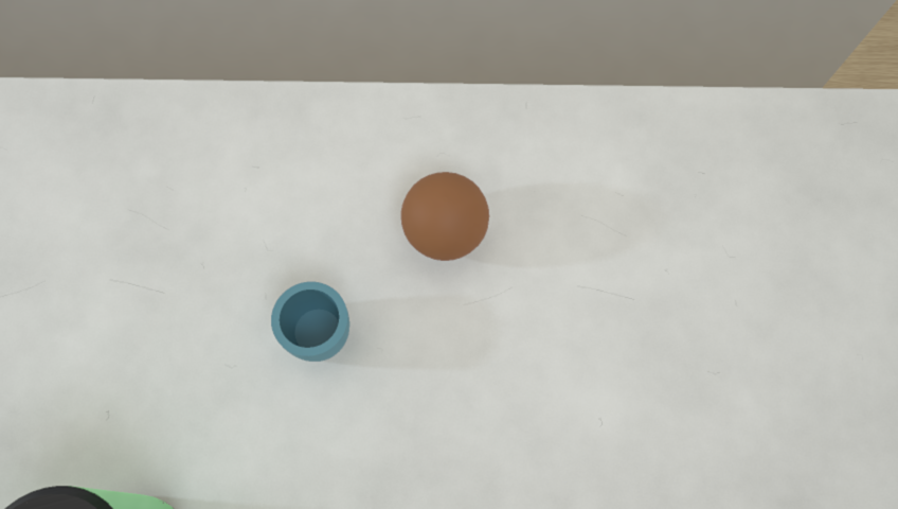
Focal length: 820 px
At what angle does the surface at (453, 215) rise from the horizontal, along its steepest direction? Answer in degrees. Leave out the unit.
23

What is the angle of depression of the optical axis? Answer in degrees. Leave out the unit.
71

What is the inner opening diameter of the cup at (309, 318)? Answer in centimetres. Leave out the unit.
3.6

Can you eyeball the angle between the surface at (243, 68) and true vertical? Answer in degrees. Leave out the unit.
0

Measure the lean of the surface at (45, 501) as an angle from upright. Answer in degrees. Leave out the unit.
89

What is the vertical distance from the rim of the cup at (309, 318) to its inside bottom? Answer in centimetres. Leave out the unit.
3.4

